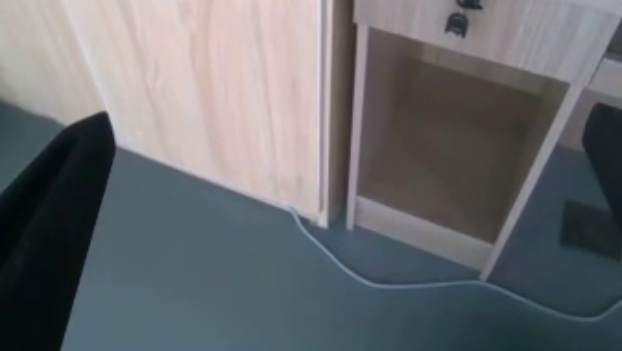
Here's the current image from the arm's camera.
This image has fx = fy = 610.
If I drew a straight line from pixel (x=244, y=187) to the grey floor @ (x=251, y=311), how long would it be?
9.4 inches
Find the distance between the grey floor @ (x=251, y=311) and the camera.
45.7 inches
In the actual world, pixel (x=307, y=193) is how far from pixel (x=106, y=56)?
17.2 inches
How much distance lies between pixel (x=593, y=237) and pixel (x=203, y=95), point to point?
32.5 inches
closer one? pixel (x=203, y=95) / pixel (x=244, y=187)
pixel (x=203, y=95)
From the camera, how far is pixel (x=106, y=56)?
41.5 inches
